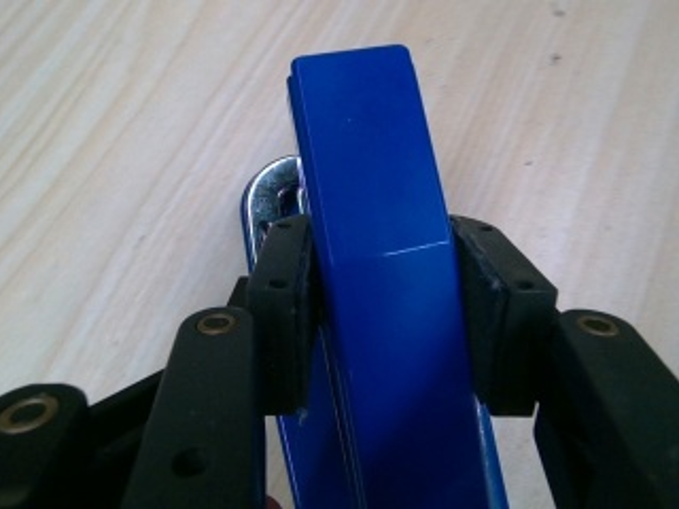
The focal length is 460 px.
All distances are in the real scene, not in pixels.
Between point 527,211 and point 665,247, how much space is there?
0.146ft

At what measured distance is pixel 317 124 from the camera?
0.086 metres

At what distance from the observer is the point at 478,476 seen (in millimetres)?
83

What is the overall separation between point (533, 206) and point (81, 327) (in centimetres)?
13.9

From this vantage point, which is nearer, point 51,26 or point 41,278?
point 41,278

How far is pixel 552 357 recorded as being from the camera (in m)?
0.072

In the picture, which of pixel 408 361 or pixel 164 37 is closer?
pixel 408 361

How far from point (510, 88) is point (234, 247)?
0.350 feet

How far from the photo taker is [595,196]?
0.476ft

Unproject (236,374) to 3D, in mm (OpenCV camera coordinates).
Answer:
(-14, 16, 62)

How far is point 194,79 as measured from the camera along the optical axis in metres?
0.155

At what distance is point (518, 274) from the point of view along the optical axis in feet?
0.254

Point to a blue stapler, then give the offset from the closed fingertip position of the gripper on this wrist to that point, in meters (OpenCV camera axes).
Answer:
(378, 200), offset (-0.005, -0.012, -0.027)

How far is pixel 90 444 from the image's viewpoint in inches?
2.42

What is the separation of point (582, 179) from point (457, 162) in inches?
1.62

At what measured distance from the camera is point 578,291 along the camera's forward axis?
13.6 cm

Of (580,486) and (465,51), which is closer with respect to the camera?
(580,486)

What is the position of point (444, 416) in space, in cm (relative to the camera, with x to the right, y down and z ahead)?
(1.9, 2.9, 8.3)
